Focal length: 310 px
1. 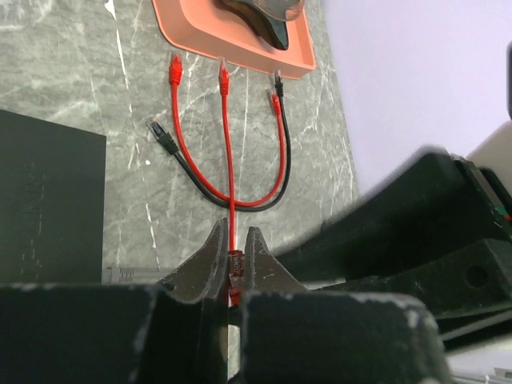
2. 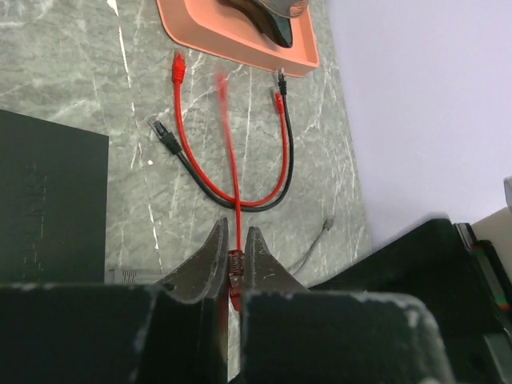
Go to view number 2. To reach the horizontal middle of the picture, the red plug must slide right.
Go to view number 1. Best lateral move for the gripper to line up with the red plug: left.
